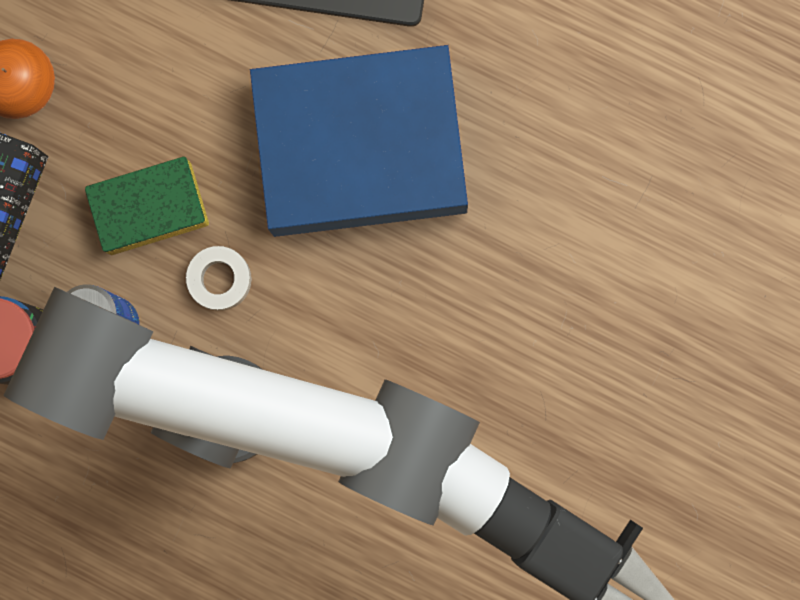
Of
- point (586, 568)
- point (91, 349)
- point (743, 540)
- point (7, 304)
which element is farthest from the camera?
point (743, 540)

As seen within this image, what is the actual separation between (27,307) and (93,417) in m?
0.41

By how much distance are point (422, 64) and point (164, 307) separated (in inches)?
13.24

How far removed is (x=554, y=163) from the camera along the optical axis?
1.76 meters

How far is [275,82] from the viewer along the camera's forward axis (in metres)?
1.71

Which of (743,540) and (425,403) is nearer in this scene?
(425,403)

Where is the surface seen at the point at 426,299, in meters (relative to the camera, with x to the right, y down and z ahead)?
(0.025, 0.000, 1.755)

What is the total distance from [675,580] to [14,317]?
65.3 cm

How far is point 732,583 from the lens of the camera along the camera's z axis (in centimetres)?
172.7

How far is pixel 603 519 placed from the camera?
173.5 cm

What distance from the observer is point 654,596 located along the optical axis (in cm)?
139.2

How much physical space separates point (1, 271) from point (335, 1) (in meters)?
0.41

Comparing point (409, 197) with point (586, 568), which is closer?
point (586, 568)

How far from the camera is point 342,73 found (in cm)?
170.9

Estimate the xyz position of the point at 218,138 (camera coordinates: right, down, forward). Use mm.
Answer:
(-174, -155, 1772)

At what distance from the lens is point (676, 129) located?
1763mm

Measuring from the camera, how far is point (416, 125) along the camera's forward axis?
170.3 centimetres

